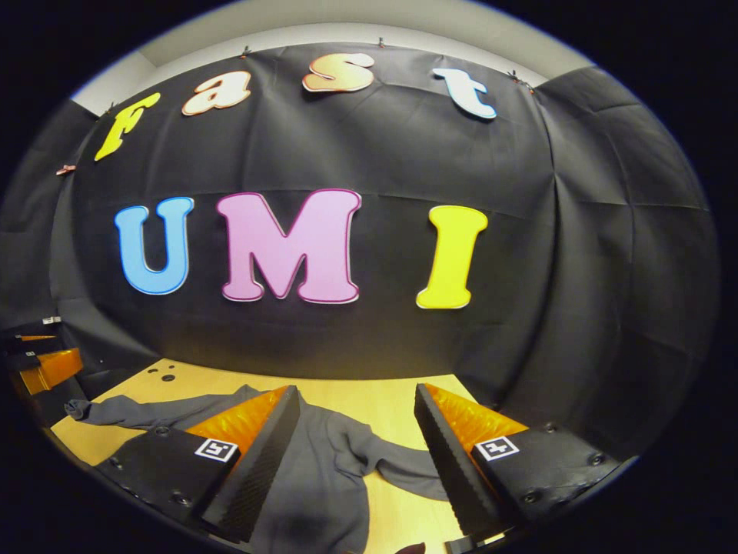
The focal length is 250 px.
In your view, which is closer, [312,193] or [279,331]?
[312,193]

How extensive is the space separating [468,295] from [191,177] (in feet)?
2.772

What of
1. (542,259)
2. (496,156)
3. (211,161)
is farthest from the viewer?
(542,259)

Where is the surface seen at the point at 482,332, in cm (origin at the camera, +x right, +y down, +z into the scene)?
(36.1, 19.3, 70.3)

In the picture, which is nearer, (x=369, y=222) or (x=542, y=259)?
(x=369, y=222)

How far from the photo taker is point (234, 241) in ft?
1.727

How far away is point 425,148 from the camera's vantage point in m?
0.543

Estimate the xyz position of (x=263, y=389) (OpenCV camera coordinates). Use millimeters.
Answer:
(-308, 377, 607)

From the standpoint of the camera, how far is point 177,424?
35.3cm

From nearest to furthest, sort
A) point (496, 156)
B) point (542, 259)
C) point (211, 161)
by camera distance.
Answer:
point (211, 161), point (496, 156), point (542, 259)

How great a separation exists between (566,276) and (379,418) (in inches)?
28.54

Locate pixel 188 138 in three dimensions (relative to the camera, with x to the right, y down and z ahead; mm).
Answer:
(-483, -439, 431)

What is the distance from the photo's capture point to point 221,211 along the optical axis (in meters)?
0.502

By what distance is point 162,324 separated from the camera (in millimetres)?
550

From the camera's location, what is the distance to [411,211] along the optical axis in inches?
22.69

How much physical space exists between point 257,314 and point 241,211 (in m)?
0.303

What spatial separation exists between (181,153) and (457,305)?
914mm

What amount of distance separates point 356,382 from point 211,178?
0.774m

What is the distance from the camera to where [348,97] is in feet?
1.572

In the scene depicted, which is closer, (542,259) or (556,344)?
(556,344)

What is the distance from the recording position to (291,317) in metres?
0.608

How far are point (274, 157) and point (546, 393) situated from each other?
3.569ft

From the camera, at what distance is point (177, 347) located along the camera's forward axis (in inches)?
23.26
